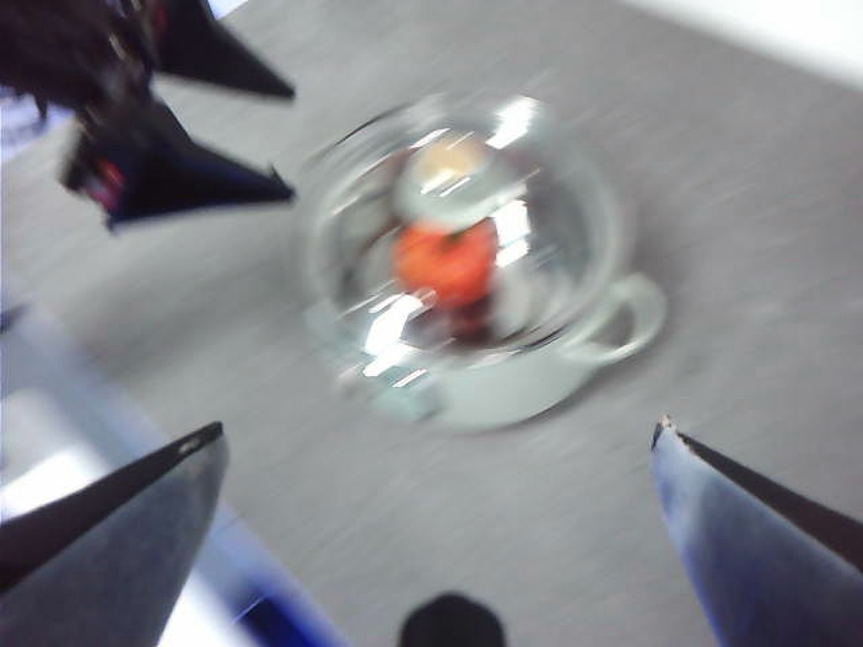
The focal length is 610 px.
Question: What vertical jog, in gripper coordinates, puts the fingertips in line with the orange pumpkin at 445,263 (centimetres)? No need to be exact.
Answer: 5 centimetres down.

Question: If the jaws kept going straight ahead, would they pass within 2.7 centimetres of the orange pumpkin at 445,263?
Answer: nope

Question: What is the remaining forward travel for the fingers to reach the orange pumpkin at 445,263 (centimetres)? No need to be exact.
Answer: Roughly 33 centimetres.

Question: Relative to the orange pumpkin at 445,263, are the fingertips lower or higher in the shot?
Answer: Lower.

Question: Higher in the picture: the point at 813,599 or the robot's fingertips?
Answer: The robot's fingertips.

